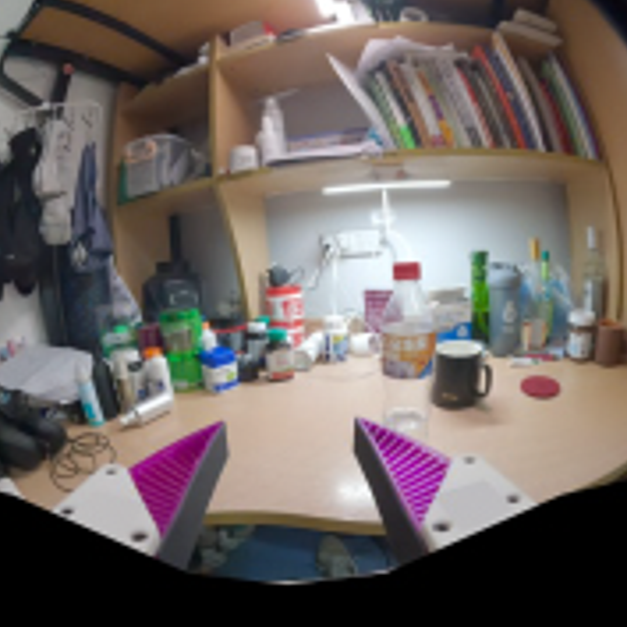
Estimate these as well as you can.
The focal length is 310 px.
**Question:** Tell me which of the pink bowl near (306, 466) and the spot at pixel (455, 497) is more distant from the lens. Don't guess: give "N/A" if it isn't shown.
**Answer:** N/A

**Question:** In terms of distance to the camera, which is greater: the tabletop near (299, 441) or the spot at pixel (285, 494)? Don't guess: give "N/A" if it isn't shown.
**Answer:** The tabletop near (299, 441)

